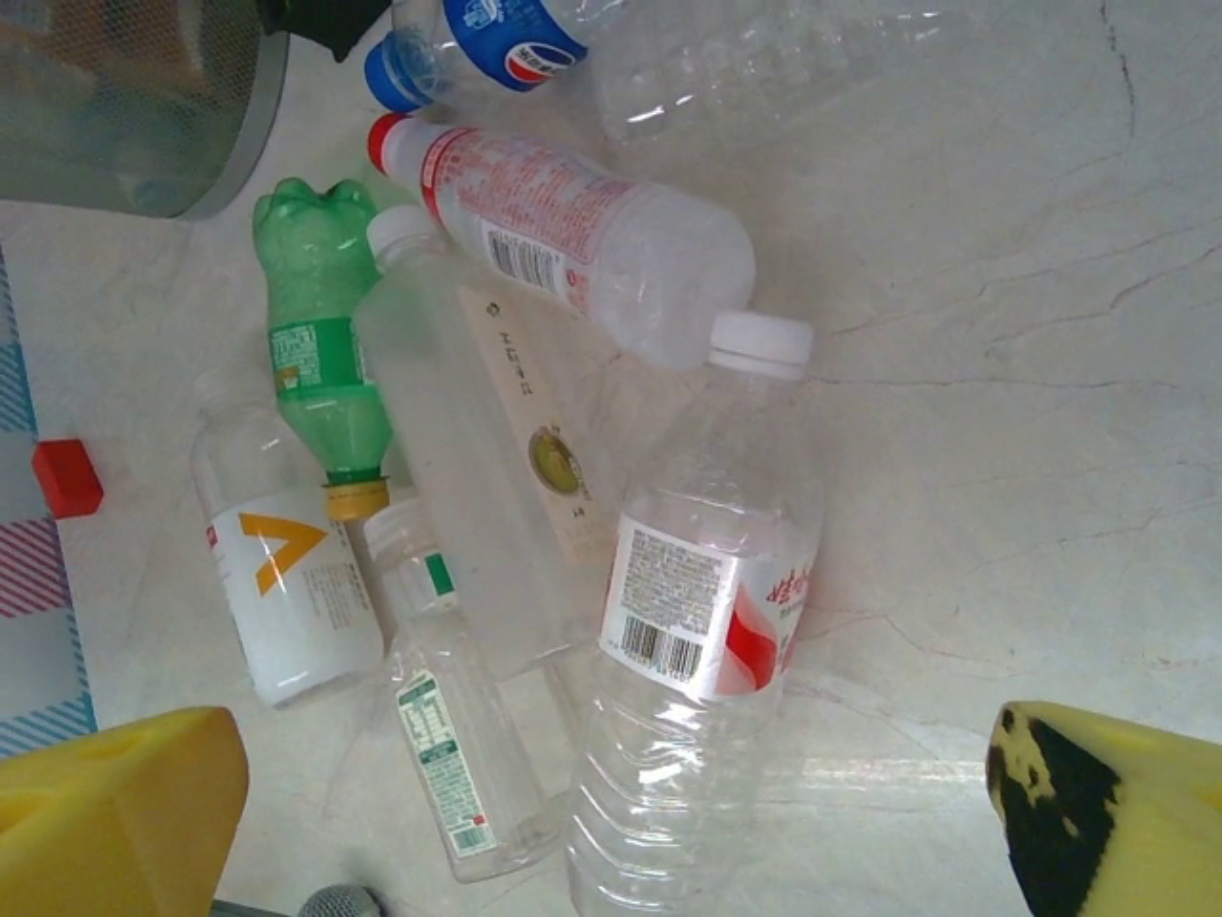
- How far back from the lens is the white cap at (753,342) in cm? No need to be exact.
- 23 centimeters.
- How far back from the lens is the blue-capped bottle at (451,48) in cm? No need to be exact.
- 29 centimeters.
- How far back from the lens is the green bottle at (312,247) in cm? No need to be exact.
- 34 centimeters.
- How long is the white cap at (753,342) physically in cm? No need to be exact.
- 3 centimeters.
- Would the white cap at (753,342) make it through a 2.8 centimeters-wide passage?
- Yes.
